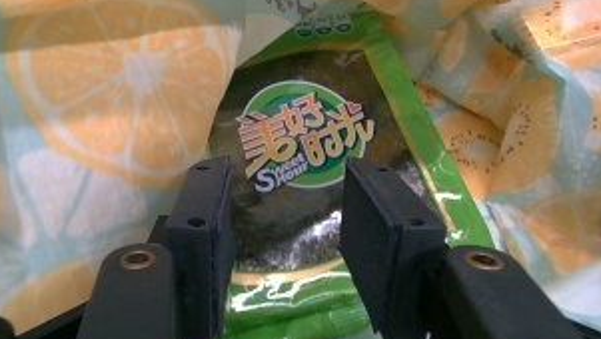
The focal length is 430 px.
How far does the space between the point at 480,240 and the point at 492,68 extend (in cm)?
7.3

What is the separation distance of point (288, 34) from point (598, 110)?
0.120 meters

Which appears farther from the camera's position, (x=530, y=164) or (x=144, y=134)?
(x=530, y=164)

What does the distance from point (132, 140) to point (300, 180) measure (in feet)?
0.205

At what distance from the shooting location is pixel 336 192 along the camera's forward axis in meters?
0.166

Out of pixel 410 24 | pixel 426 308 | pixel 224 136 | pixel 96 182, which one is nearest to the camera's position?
pixel 426 308

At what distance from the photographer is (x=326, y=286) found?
0.479ft

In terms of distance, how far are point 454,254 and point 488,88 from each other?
135 mm

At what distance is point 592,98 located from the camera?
0.161 m

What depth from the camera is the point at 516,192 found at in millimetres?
182

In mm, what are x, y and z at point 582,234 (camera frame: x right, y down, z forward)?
(105, 25, 172)

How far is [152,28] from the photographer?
0.145 metres

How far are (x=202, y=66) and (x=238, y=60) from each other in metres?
0.019

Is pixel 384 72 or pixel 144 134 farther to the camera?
pixel 384 72

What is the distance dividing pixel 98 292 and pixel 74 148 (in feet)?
0.300

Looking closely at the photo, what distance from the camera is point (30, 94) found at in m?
0.134

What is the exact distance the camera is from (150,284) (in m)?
0.063

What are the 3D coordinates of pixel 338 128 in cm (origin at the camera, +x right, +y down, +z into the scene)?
(1.5, -1.6, 18.0)

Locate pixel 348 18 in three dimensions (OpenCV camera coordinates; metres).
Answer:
(0.021, -0.068, 0.204)

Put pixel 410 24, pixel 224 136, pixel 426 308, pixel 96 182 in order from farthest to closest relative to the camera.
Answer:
pixel 410 24 → pixel 224 136 → pixel 96 182 → pixel 426 308

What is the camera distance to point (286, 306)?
140 mm

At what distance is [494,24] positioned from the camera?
0.176 m

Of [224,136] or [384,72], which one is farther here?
[384,72]
